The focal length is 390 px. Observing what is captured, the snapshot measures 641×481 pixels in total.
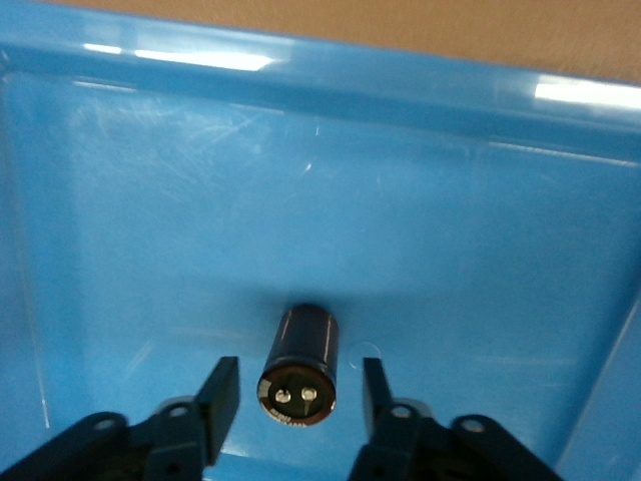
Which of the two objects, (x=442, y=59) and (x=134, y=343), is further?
(x=134, y=343)

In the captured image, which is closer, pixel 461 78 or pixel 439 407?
pixel 461 78

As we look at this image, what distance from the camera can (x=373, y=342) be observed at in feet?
0.63

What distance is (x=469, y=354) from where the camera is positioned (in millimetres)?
190

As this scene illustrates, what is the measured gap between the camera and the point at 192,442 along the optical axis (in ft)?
0.31

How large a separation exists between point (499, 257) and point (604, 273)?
4.7cm

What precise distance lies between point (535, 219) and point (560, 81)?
0.06 meters

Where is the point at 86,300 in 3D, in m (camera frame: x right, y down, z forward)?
(-0.120, 0.028, 0.194)

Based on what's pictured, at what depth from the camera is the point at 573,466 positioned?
7.88 inches

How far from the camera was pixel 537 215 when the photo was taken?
16.5 cm

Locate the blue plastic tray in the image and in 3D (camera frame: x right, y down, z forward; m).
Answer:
(421, 130), at (0.039, -0.046, 0.156)

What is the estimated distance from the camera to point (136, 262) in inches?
7.30

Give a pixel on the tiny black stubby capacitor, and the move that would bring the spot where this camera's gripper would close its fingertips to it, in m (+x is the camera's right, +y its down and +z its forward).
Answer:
(298, 365), offset (0.002, -0.019, -0.026)

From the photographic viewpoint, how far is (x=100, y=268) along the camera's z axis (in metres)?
0.19

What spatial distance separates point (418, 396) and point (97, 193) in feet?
0.60

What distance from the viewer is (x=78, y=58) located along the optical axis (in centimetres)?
14.2

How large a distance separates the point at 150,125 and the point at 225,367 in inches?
4.12

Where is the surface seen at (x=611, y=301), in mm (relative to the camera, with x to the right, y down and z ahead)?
(131, 26, 175)

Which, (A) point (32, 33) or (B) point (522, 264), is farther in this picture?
(B) point (522, 264)
